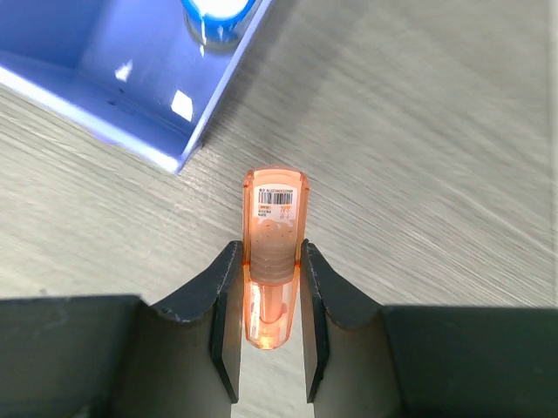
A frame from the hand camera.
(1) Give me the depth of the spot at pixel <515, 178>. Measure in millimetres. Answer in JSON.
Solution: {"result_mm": 209}
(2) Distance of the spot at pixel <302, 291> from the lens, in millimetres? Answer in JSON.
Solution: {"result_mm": 124}
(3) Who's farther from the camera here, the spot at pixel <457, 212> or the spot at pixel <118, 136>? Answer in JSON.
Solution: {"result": "spot at pixel <457, 212>"}
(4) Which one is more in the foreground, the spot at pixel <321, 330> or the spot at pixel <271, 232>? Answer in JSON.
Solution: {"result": "spot at pixel <321, 330>"}
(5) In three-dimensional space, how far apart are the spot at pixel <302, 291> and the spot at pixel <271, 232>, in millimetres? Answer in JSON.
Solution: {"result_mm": 26}
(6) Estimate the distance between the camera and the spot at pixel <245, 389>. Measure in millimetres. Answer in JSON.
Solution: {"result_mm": 230}
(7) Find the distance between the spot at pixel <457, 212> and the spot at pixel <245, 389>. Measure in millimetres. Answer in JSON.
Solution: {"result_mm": 181}
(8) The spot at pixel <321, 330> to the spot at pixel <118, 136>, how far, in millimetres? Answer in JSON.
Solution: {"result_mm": 87}
